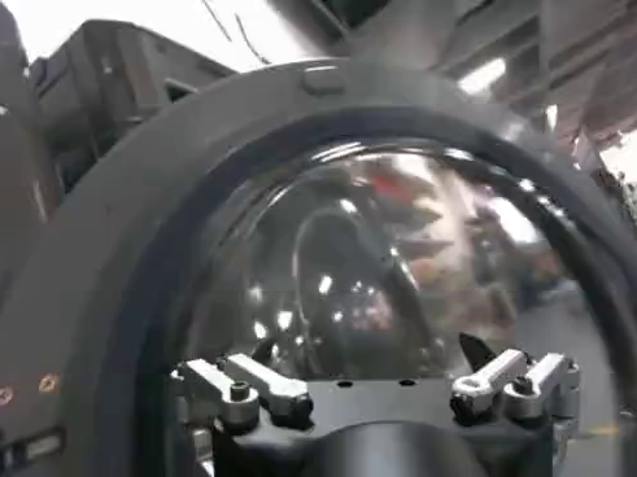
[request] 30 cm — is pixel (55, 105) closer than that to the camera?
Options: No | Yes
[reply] No
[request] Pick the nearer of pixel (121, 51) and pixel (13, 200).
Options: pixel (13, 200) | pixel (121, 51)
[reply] pixel (13, 200)
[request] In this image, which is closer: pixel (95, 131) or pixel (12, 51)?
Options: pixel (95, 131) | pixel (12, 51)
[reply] pixel (12, 51)
